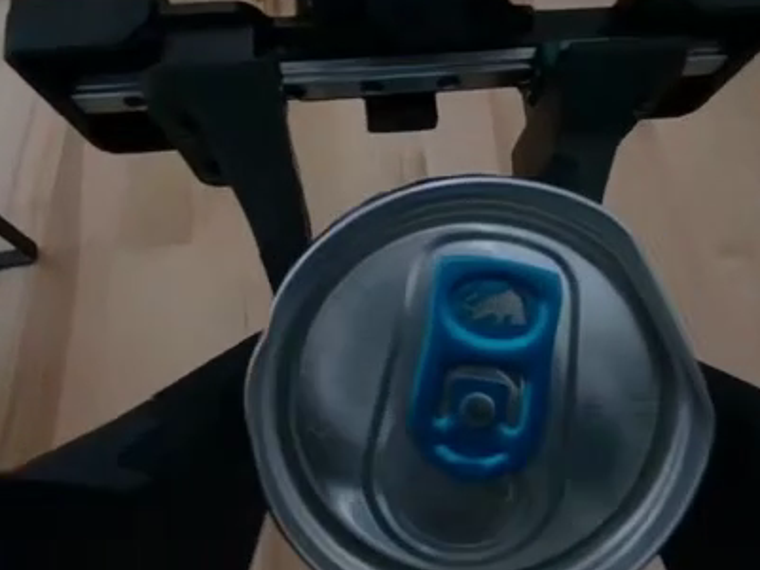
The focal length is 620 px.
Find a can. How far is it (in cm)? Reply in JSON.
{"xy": [480, 417], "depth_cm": 7.2}
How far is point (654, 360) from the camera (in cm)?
7.5
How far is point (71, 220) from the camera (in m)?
0.37
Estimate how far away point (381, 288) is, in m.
0.08
